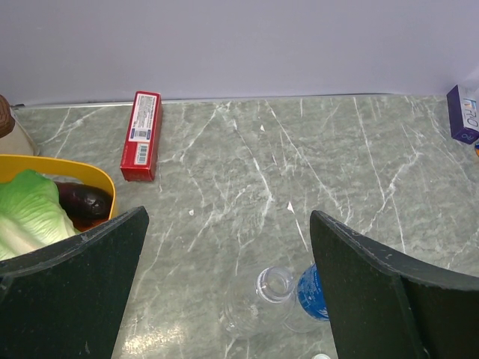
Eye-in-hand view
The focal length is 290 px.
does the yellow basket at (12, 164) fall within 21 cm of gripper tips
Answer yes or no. no
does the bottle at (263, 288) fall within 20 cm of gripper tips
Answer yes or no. yes
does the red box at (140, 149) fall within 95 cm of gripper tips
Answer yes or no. yes
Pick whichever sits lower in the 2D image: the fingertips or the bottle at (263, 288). the bottle at (263, 288)
